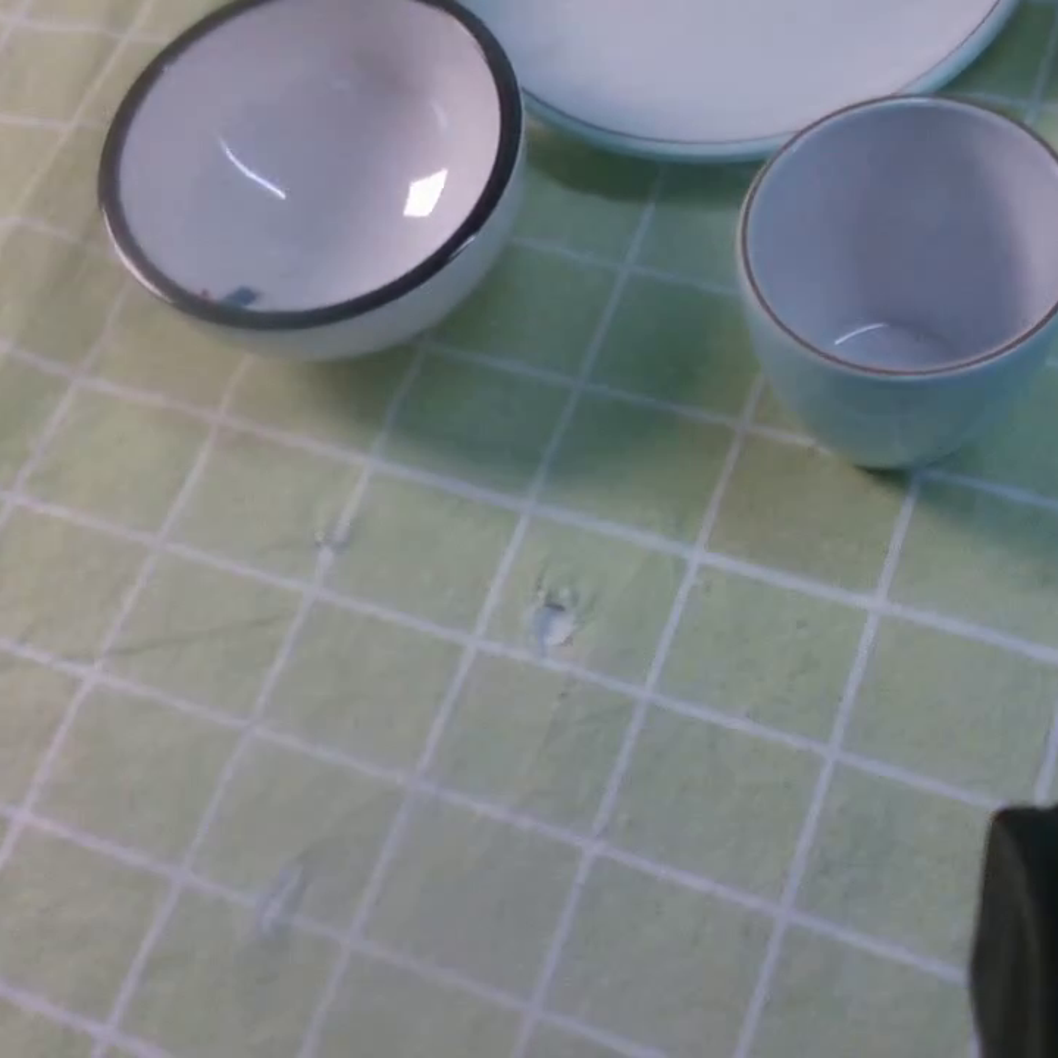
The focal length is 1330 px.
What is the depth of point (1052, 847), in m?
0.098
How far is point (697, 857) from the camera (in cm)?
31.8
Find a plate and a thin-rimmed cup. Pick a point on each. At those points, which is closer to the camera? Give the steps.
Plate: pixel (676, 78), depth ≈ 39.6 cm
Thin-rimmed cup: pixel (911, 218), depth ≈ 32.6 cm
Comparison: 32.6 < 39.6
Closer: thin-rimmed cup
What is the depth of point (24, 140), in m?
0.432
